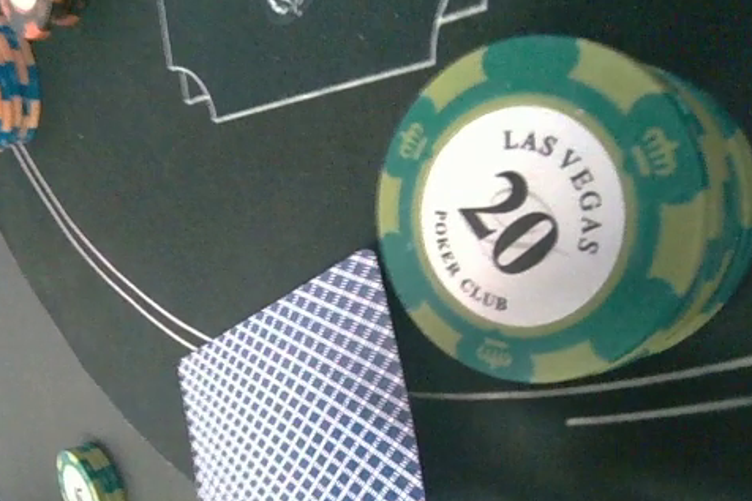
Need depth of the green chip at <542, 198> from the camera. Give it in cm.
Answer:
6.8
Any idea how wide the green chip at <542, 198> is, in cm?
Answer:
3.9
If I'm looking through this camera, how far away is the blue diamond-backed playing card at <310, 495>, in cm?
Answer:
13.7
